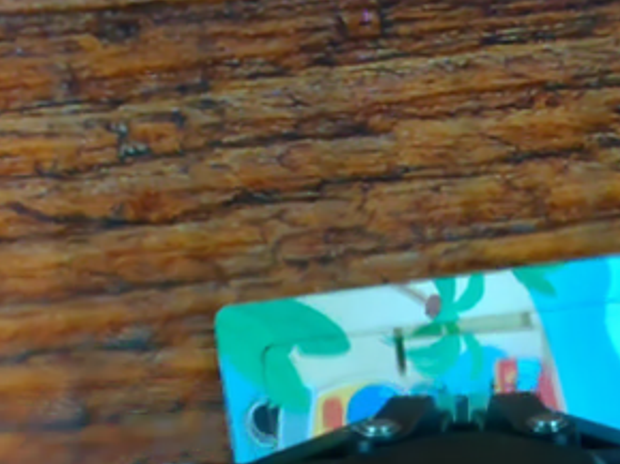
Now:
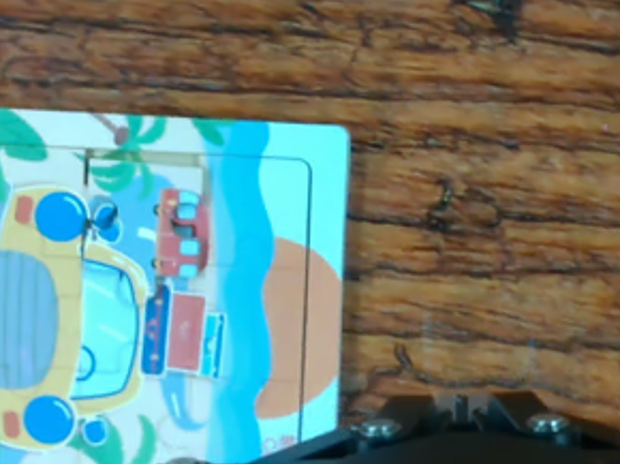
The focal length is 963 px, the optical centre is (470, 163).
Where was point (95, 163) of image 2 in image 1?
[410, 345]
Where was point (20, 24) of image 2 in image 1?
[283, 195]
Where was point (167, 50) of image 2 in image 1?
[463, 193]
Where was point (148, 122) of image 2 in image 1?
[462, 285]
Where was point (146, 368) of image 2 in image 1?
out of view
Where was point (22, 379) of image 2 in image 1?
out of view
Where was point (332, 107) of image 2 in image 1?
out of view
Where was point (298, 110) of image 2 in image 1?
out of view
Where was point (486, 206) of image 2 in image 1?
out of view
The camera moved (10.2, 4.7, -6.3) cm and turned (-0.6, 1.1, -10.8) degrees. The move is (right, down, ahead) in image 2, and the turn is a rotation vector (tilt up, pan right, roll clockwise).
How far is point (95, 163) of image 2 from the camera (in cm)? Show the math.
In image 1: (410, 345)
Lens distortion: small
With the camera's turn undone = (410, 345) rotated by (0.6, -1.1, 10.8) degrees = (360, 319)
Parallax in x = 360 - 95 = 265 px
Pixels from centre = 360 - 470 = -110 px
Depth = (focal length · move right - pixels from centre · move ahead) / parallax = (963 · 10.2 - (-110) · (-6.3)) / 265 = (9822.6 - 693) / 265 = 9129.6 / 265 = 34.5 cm
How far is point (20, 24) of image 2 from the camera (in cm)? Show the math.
In image 1: (283, 195)
Lens distortion: small
With the camera's turn undone = (283, 195) rotated by (0.6, -1.1, 10.8) degrees = (262, 148)
Parallax in x = 262 - 20 = 242 px
Pixels from centre = 262 - 470 = -208 px
Depth = (focal length · move right - pixels from centre · move ahead) / parallax = (963 · 10.2 - (-208) · (-6.3)) / 242 = (9822.6 - 1310.4) / 242 = 8512.2 / 242 = 35.2 cm
